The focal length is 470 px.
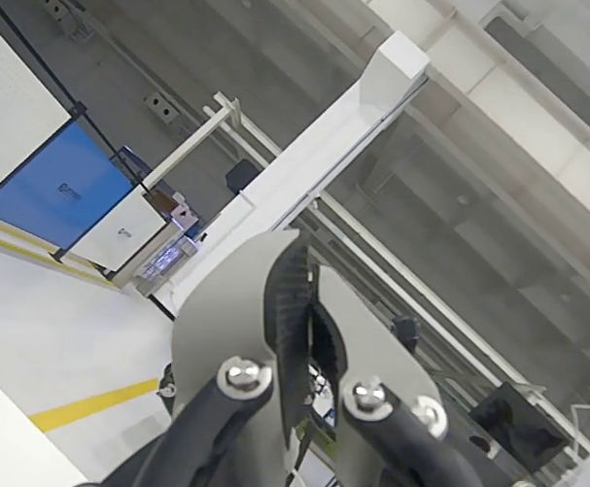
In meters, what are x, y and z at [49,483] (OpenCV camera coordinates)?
(-0.300, 0.291, 0.552)

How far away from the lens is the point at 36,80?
295.6 cm

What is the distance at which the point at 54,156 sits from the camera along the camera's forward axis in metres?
3.660

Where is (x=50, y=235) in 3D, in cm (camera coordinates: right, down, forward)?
(-225.1, -6.8, 439.1)

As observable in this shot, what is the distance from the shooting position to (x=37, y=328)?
109.23 inches

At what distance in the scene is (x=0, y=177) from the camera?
11.017ft

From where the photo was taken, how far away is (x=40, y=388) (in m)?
2.214

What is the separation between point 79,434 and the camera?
215.0 centimetres

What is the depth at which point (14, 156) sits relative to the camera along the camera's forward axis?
3.302 m

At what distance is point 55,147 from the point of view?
3.596m

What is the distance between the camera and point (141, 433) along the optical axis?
2.697m
